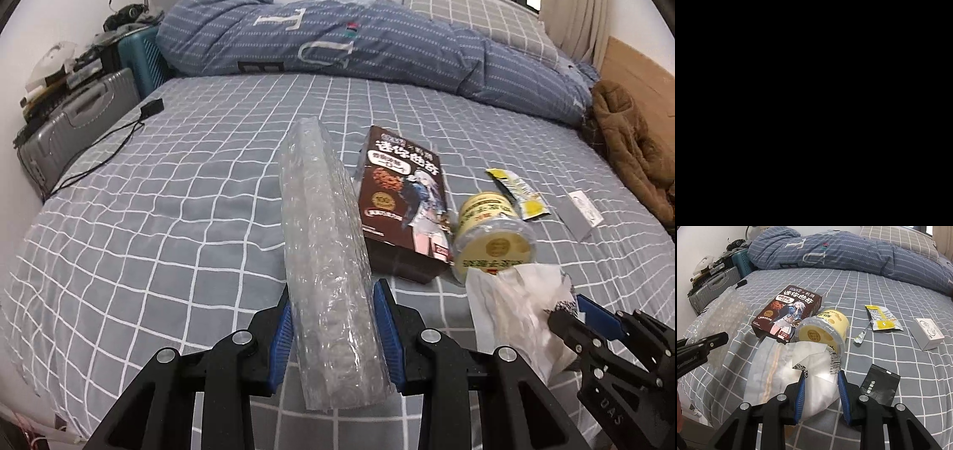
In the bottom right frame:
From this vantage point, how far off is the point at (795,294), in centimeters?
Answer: 27.8cm.
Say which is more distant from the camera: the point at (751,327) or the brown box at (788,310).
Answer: The point at (751,327).
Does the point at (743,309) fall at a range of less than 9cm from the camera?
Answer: No.
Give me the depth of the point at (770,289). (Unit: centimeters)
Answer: 52.3cm.
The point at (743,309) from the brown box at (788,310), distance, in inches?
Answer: 3.7in.
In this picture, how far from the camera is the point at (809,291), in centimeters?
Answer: 29.3cm.
